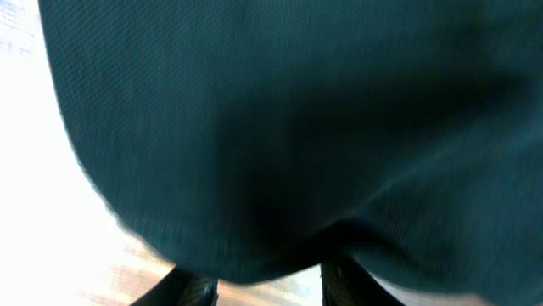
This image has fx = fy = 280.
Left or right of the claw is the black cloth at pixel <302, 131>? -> right
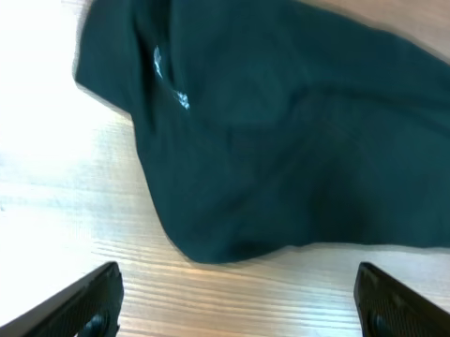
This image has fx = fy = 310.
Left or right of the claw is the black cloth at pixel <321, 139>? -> right
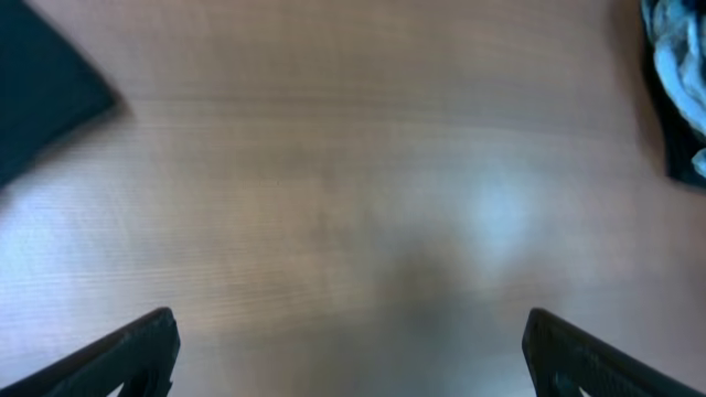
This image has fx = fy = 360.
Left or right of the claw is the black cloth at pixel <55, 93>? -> left
